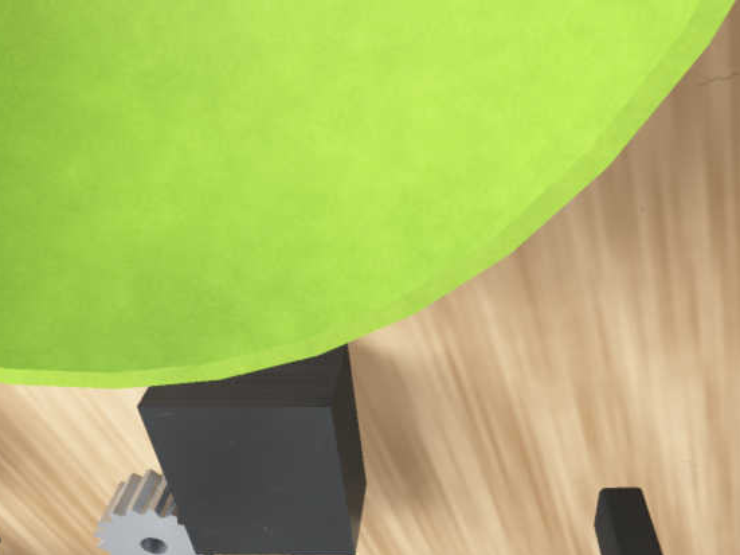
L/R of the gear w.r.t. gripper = left
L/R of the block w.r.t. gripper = left
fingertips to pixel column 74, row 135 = 0.075 m
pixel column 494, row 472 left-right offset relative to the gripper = right by 0.042 m
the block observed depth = 0.150 m
